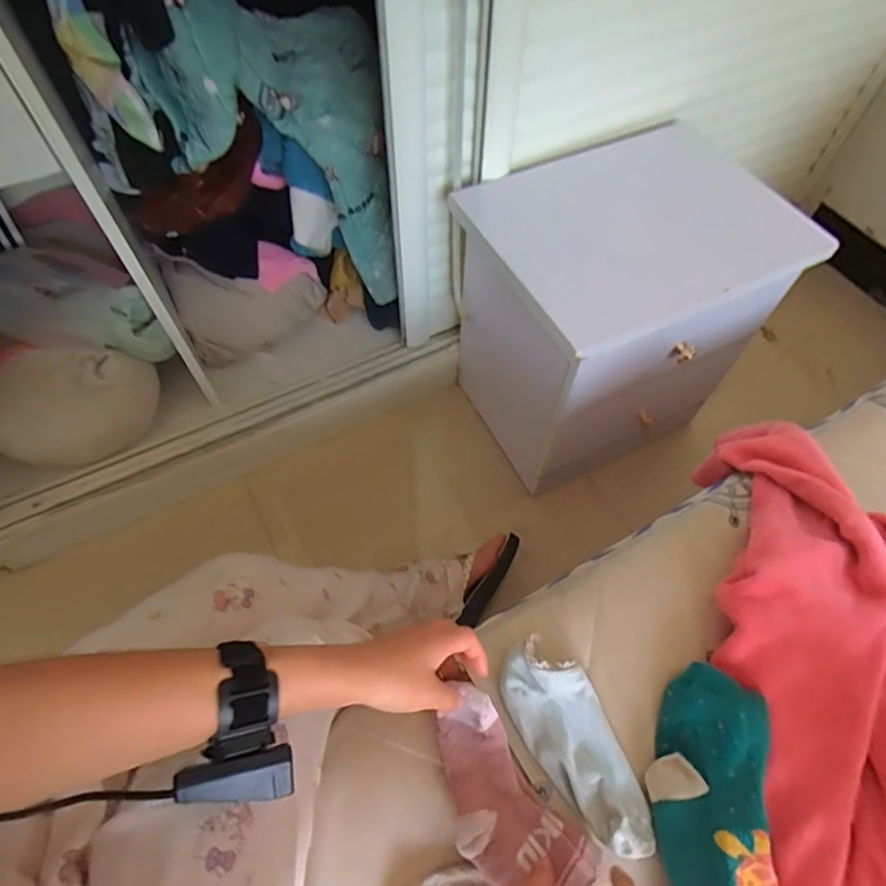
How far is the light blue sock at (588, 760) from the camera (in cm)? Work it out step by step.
Endpoints: (529, 635), (641, 859)
Physical size ≈ 20.7 cm
Apparent size = √((641 − 529)² + (859 − 635)²) = 250 px
Focal length ≈ 550 px
Depth = focal length × physical size / apparent size = 550 × 20.7 / 250 = 45.5 cm
